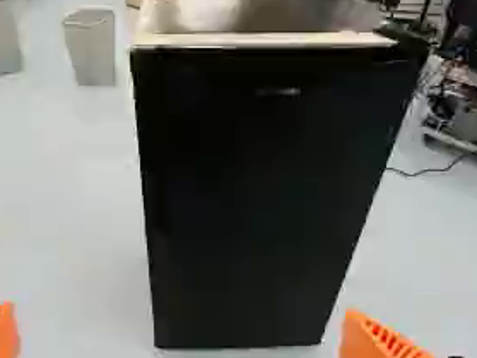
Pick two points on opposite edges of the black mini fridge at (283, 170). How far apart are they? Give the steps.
Physical span ≈ 45.2 cm
Endpoints: (141, 170), (383, 170)
Apparent span = 383 - 141 = 242 px
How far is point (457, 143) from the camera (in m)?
1.85
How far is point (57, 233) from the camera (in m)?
1.47
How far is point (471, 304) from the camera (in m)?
1.25
